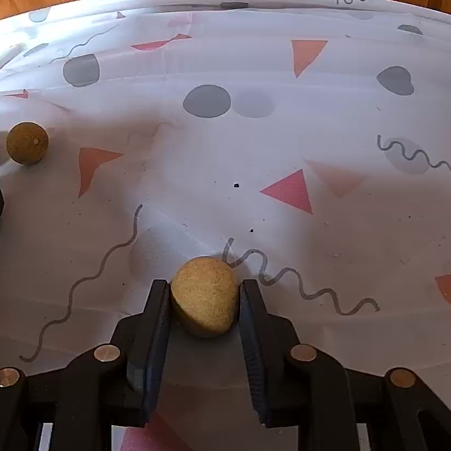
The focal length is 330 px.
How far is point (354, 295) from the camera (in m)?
0.12
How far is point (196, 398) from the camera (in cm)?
9.9
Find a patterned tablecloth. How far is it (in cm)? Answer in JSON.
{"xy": [320, 125], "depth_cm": 18.5}
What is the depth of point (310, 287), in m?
0.12
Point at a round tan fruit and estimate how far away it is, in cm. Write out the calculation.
Position in the image: (204, 296)
Edge pixels: (204, 256), (204, 337)
Apparent span = 337 - 256 = 81 px
True span ≈ 2.9 cm
Depth = focal length · true span / apparent span = 330 · 2.9 / 81 = 11.8 cm
